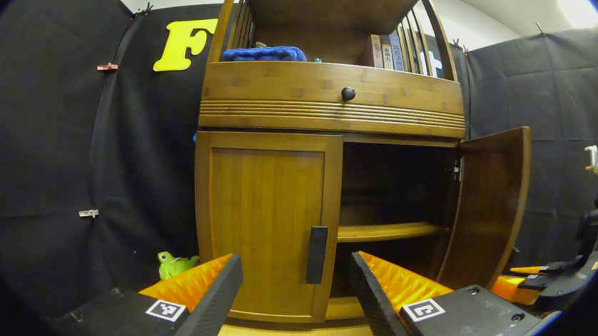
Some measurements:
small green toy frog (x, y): [174, 263]
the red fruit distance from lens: Not in the image.
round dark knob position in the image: [347, 93]
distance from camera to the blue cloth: 445 mm.
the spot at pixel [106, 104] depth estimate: 690 mm.
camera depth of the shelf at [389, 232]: 452 mm.
